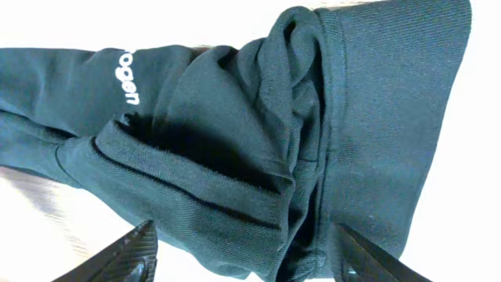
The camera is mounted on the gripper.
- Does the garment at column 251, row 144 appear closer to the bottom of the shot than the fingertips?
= No.
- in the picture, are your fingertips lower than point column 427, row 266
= No.
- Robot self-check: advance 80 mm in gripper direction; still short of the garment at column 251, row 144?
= No.
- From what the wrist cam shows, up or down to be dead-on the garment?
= up
